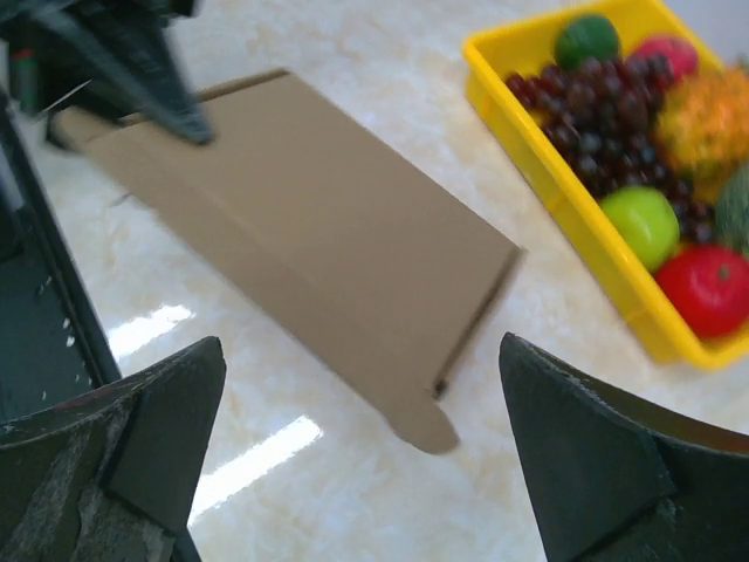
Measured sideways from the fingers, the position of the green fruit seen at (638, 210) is 22.3 cm right.
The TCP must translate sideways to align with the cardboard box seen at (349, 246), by 0.9 cm left.
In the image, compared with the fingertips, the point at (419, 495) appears lower.
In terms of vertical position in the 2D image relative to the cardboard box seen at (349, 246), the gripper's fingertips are further down.
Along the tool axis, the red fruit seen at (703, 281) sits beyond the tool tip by 14.8 cm.
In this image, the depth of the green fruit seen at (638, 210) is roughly 37.6 cm.
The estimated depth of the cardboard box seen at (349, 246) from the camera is 23.0 cm.
